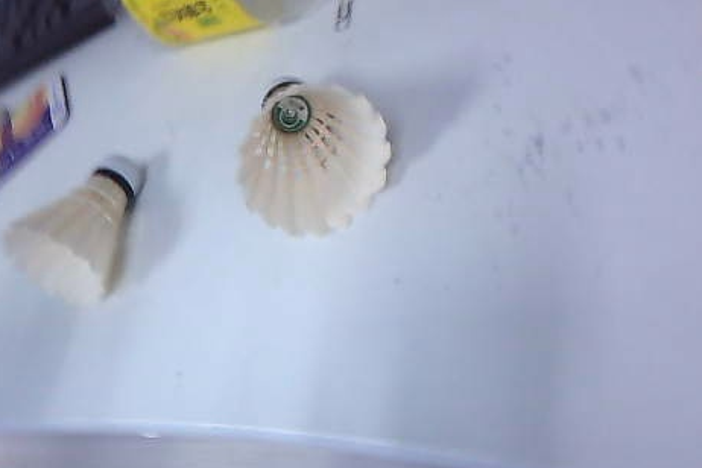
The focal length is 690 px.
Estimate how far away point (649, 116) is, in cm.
22.8
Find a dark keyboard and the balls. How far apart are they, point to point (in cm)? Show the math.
Dark keyboard: pixel (2, 41), depth ~ 58.2 cm
Balls: pixel (78, 233), depth ~ 35.4 cm
Gap in the image plane ~ 22.4 cm
Depth gap = 58.2 - 35.4 = 22.8 cm
Total distance = sqrt(gap in the image plane**2 + depth gap**2) = sqrt(22.4**2 + 22.8**2) = 32.0 cm
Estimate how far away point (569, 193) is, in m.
0.234
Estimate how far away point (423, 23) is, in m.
0.314
